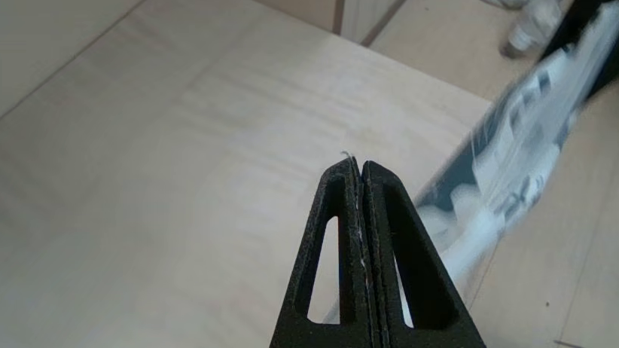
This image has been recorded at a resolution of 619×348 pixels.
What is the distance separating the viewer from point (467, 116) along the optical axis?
0.393 meters

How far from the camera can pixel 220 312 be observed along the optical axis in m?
0.296

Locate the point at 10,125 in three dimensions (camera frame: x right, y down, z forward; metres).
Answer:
(-0.222, -0.036, 0.364)

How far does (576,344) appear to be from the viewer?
1.035m

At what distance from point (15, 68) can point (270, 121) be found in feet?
0.608

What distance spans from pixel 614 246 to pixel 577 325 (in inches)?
9.60

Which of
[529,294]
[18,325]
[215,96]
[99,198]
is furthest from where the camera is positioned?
[529,294]

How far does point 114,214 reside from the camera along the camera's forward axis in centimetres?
33.0

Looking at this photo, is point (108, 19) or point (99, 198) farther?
point (108, 19)

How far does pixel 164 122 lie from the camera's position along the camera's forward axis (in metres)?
0.376

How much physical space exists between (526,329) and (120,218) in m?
0.983

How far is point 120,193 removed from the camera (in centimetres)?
34.1

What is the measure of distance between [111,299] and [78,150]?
0.401ft

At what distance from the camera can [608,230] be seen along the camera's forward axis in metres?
1.187

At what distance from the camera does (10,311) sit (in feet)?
0.944

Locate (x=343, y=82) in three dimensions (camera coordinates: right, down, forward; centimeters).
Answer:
(2.8, -7.6, 40.6)

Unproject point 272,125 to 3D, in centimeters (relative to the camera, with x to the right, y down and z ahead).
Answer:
(-2.8, -3.8, 38.0)

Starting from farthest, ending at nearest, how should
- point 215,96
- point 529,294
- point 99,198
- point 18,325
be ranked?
1. point 529,294
2. point 215,96
3. point 99,198
4. point 18,325

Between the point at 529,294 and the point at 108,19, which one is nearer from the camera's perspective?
the point at 108,19

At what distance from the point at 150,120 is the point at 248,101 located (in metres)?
0.077

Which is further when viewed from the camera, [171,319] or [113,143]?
[113,143]

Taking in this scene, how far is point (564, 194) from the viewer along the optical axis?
122.9cm

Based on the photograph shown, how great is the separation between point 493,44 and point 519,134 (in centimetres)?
153.5
